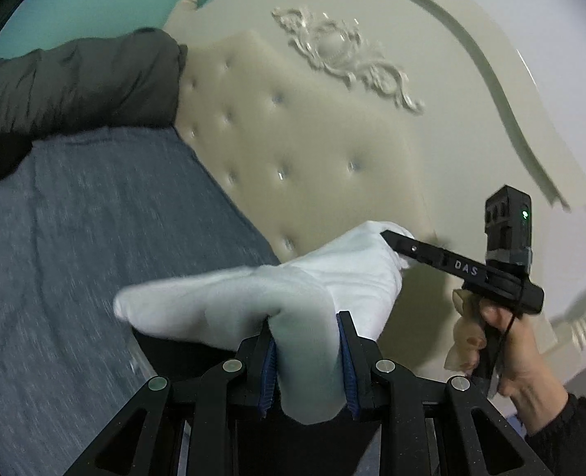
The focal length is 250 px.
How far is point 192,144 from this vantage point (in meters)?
0.541

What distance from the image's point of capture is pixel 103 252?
31.3 centimetres

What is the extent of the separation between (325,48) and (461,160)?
0.285 m

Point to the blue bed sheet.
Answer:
[81,237]

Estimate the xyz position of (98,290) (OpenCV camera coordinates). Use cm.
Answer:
(-28.2, 7.2, 27.7)

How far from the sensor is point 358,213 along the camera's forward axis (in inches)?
15.45

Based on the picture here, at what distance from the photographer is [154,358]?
0.222 metres

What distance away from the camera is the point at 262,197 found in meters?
0.472

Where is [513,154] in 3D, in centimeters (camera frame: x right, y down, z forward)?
(31.5, -12.5, 24.1)

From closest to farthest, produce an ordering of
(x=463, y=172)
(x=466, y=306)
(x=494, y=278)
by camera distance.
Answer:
1. (x=494, y=278)
2. (x=466, y=306)
3. (x=463, y=172)

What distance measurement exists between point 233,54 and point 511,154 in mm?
526

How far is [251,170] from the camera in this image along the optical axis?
0.464 metres

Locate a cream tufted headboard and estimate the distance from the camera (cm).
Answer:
(307,134), 39.3 cm

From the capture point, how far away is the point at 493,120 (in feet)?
0.799

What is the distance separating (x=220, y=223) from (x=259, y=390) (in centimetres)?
43.6

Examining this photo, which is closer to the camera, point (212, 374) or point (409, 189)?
point (212, 374)

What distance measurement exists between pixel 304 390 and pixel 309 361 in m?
0.015

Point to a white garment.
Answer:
(290, 290)

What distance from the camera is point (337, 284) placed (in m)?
0.179

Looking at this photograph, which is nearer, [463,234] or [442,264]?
[442,264]
